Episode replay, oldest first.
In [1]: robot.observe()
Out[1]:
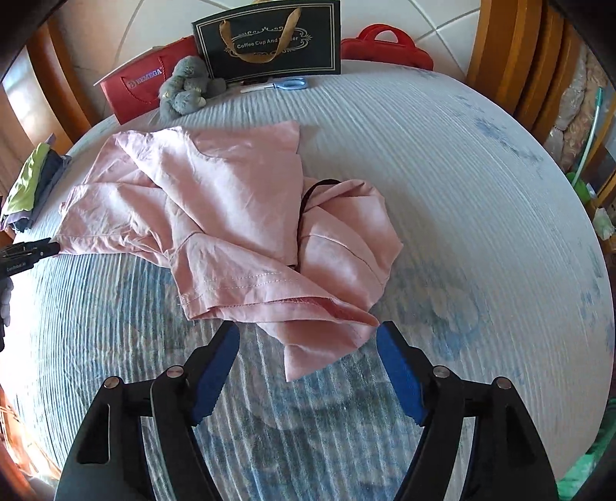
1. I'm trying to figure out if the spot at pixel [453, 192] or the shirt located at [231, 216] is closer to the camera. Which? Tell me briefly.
The shirt located at [231, 216].
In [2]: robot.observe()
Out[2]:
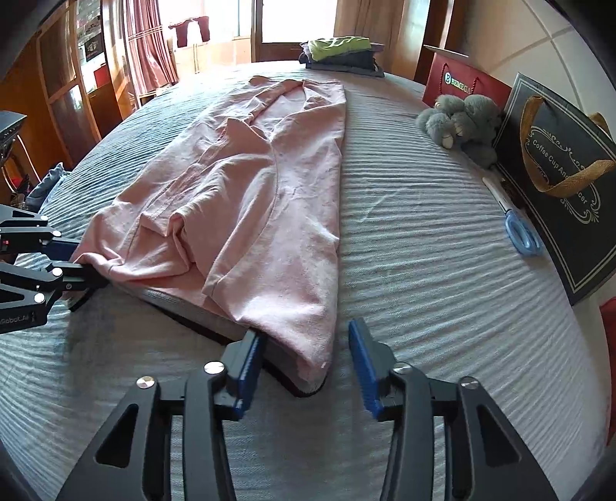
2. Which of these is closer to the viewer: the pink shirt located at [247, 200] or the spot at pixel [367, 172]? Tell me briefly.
Closer: the pink shirt located at [247, 200]
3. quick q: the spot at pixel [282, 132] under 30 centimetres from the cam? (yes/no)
Yes.
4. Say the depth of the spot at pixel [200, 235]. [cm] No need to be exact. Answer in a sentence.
It's about 13 centimetres away.
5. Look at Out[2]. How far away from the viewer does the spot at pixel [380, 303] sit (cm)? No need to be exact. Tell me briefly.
About 14 centimetres.
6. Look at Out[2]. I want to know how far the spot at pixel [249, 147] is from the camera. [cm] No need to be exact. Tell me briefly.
Depth: 20 centimetres.
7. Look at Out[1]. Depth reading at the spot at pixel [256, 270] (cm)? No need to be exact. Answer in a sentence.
Its depth is about 14 centimetres.
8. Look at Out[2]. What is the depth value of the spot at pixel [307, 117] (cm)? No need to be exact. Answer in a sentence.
The camera is 24 centimetres from the spot at pixel [307, 117].
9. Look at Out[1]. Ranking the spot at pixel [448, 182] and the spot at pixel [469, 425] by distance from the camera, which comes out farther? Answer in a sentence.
That would be the spot at pixel [448, 182].
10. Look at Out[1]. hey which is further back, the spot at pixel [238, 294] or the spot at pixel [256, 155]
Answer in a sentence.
The spot at pixel [256, 155] is more distant.
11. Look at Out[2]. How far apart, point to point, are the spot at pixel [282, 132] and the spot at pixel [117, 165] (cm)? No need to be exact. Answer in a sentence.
It comes to 23 centimetres.
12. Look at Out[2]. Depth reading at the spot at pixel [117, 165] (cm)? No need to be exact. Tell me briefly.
Depth: 22 centimetres.
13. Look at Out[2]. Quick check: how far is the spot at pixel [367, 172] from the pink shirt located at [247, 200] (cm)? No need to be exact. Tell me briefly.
~12 centimetres
